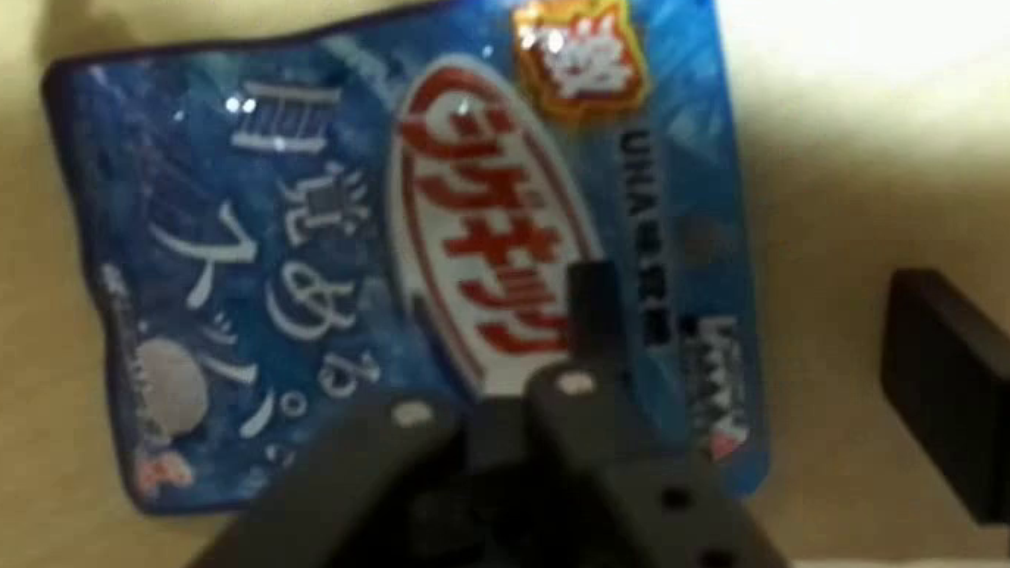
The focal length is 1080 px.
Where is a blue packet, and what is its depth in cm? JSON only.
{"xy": [332, 243], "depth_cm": 18.5}
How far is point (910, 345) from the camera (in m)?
0.17
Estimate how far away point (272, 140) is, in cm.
18.5
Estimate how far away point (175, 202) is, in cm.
18.8
